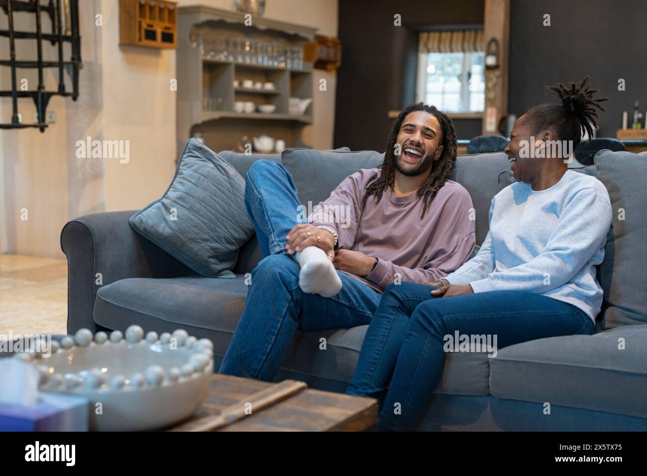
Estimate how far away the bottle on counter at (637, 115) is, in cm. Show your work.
Endpoints: (638, 100), (635, 129)
Actual size ≈ 24.3 cm
Apparent size = √((638 - 635)² + (129 - 100)²) = 29 px
Focal length ≈ 720 px
Depth = focal length · actual size / apparent size = 720 · 24.3 / 29 = 603.3 cm
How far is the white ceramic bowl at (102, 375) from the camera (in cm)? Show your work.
Endpoints: (14, 355), (211, 342)
Actual size ≈ 31.3 cm
Apparent size = √((211 - 14)² + (355 - 342)²) = 197 px
Depth = focal length · actual size / apparent size = 720 · 31.3 / 197 = 114.4 cm
